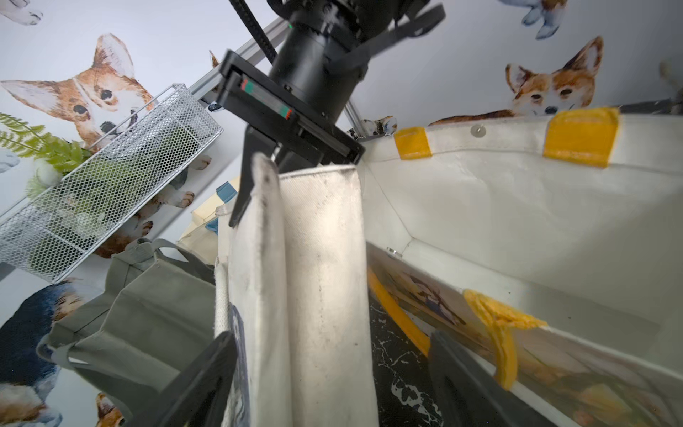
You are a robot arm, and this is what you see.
**Question:** From this vantage point, how far off is point x=561, y=192? (Unit: cm) Digits only.
**Answer:** 20.8

**Question:** Point x=256, y=107 is how far from point x=582, y=36? (Unit: cm) Digits only.
**Answer:** 62.7

**Question:** Which one's nearer, point x=181, y=85 or point x=256, y=107?
**Answer:** point x=256, y=107

**Question:** What's the z-distance of point x=568, y=345 from the camera? (Unit: cm) Digits only.
**Answer:** 12.3

**Question:** I need to know if point x=206, y=133 is closer than 30 cm to the camera. Reply YES or NO.
**Answer:** NO

**Question:** Can you see whether point x=582, y=36 or point x=211, y=169 is farther from the camera?
**Answer:** point x=211, y=169

**Question:** Could you tell me how far apart point x=211, y=169 and point x=206, y=133 really are? (Unit: cm) Digits only.
**Answer:** 13.7

